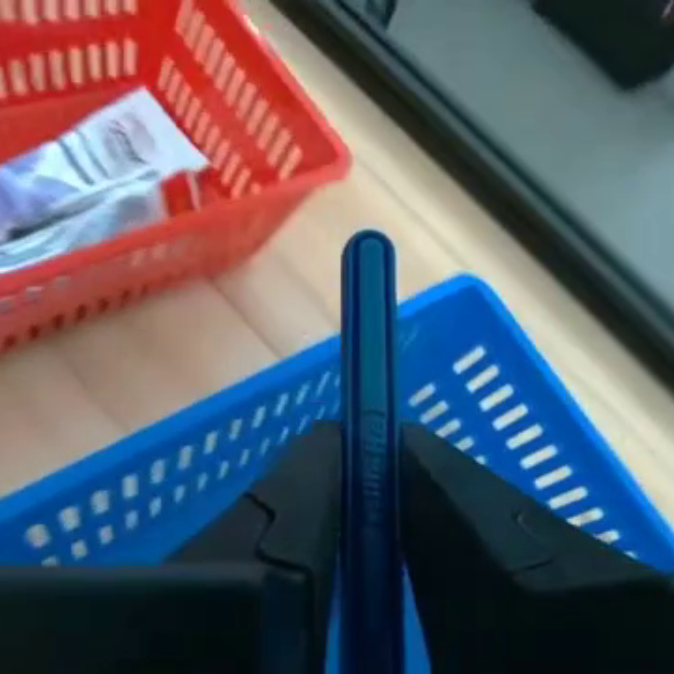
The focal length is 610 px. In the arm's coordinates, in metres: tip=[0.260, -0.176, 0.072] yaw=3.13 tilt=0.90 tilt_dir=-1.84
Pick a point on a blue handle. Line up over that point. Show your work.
Blue handle: at (367, 452)
Where the gripper would land: (263, 538)
Offset right in the picture ≈ -0.008 m (as if seen from straight overhead; perspective puts the point's pixel right of the landing spot)
Offset up in the picture ≈ -0.006 m (as if seen from straight overhead; perspective puts the point's pixel above the landing spot)
Picture right, in the arm's axes = (cos(yaw), sin(yaw)) = (cos(3.13), sin(3.13)) = (-1.000, 0.012)
Picture up, in the arm's axes = (-sin(yaw), cos(yaw)) = (-0.012, -1.000)
Move = offset right × picture right + offset up × picture up = -0.008 × (-1.000, 0.012) + (-0.006) × (-0.012, -1.000) = (0.008, 0.006) m
Target = tip + move = (0.260, -0.176) + (0.008, 0.006) = (0.268, -0.170) m
Length of the move = √(0.008² + 0.006²) = 0.010 m
Already lined up (within 0.02 m)? 0.010 < 0.02, so yes
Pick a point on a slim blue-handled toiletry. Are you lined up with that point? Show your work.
Slim blue-handled toiletry: at (367, 375)
Where the gripper would land: (263, 538)
Offset right in the picture ≈ -0.008 m (as if seen from straight overhead; perspective puts the point's pixel right of the landing spot)
Offset up in the picture ≈ 0.006 m
Picture right, in the arm's axes = (cos(yaw), sin(yaw)) = (cos(3.13), sin(3.13)) = (-1.000, 0.012)
Picture up, in the arm's axes = (-sin(yaw), cos(yaw)) = (-0.012, -1.000)
Move = offset right × picture right + offset up × picture up = -0.008 × (-1.000, 0.012) + 0.006 × (-0.012, -1.000) = (0.008, -0.006) m
Target = tip + move = (0.260, -0.176) + (0.008, -0.006) = (0.268, -0.182) m
Length of the move = √(0.008² + (-0.006)²) = 0.010 m
Lined up (within 0.02 m)? 0.010 < 0.02, so yes
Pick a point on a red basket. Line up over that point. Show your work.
Red basket: at (6, 113)
Where the gripper would land: (263, 538)
Offset right in the picture ≈ -0.105 m
Offset up in the picture ≈ 0.140 m
Picture right, in the arm's axes = (cos(yaw), sin(yaw)) = (cos(3.13), sin(3.13)) = (-1.000, 0.012)
Picture up, in the arm's axes = (-sin(yaw), cos(yaw)) = (-0.012, -1.000)
Move = offset right × picture right + offset up × picture up = -0.105 × (-1.000, 0.012) + 0.140 × (-0.012, -1.000) = (0.103, -0.141) m
Target = tip + move = (0.260, -0.176) + (0.103, -0.141) = (0.363, -0.317) m
Length of the move = √(0.103² + (-0.141)²) = 0.175 m
Already lined up (within 0.02 m)? 0.175 ≥ 0.02, so no
